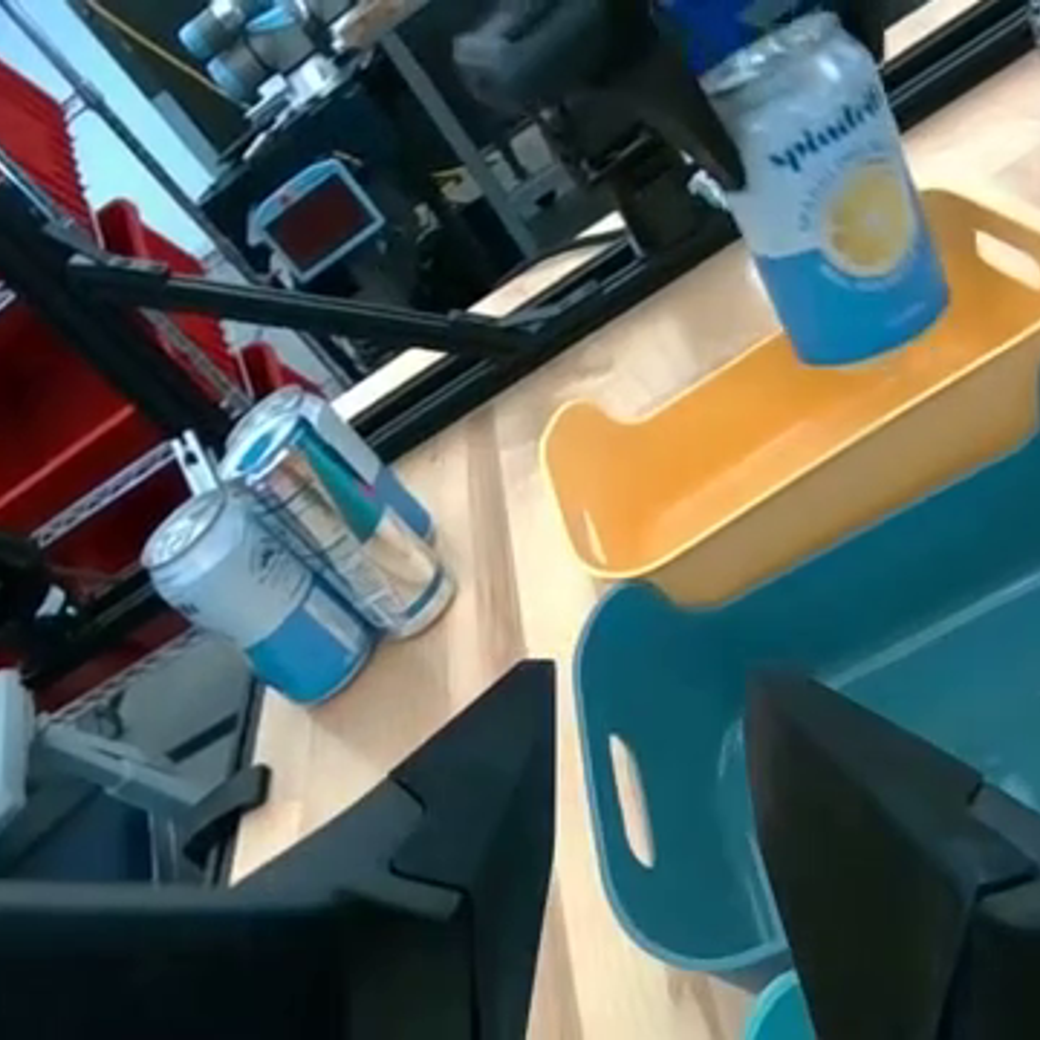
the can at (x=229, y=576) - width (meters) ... 0.053
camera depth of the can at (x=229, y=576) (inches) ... 18.4
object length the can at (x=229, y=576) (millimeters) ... 129
